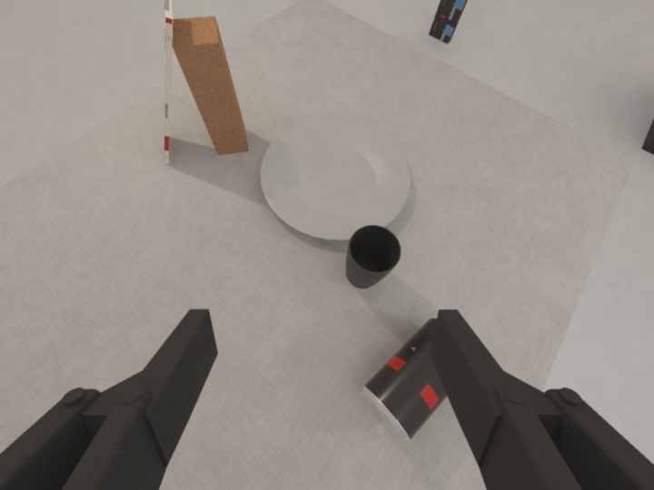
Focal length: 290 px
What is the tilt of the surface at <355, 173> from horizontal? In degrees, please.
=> 0
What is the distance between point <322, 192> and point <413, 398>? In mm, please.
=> 300
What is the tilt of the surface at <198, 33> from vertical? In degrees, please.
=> 90
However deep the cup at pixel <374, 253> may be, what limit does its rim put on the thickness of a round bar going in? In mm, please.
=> 57
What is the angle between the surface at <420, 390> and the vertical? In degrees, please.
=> 86
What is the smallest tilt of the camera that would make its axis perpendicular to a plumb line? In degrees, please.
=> 66
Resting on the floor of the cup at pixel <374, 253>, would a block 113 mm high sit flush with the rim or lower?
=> No
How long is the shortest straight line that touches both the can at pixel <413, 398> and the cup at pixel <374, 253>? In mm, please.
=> 73
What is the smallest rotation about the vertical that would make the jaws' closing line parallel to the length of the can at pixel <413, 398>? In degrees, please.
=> 41
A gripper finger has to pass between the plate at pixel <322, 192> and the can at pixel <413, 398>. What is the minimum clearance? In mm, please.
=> 135
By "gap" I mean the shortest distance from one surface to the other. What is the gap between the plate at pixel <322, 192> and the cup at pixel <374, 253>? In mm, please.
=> 20
